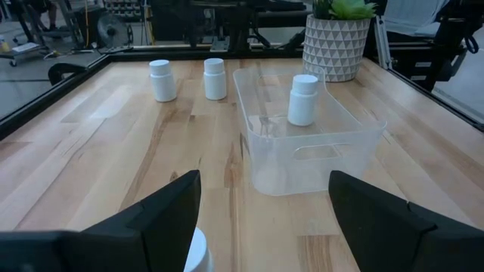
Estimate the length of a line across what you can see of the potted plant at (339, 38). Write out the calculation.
Physical span ≈ 15.1 cm
Edge pixels: (305, 28), (364, 46)
Span in the image = √((364 - 305)² + (46 - 28)²) = 62 px
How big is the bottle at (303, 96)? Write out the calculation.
Physical span ≈ 8.4 cm
Edge pixels: (299, 125), (306, 75)
Span in the image = √((306 - 299)² + (125 - 75)²) = 50 px
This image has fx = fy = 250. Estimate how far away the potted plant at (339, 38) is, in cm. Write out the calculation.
Depth = focal length × physical span / span in the image = 250 × 15.1 / 62 = 60.9 cm
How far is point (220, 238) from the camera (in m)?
0.241
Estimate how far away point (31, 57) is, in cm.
337.2
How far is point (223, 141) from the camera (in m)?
0.381
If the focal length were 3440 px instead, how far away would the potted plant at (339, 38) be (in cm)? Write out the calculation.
Depth = focal length × physical span / span in the image = 3440 × 15.1 / 62 = 837.8 cm
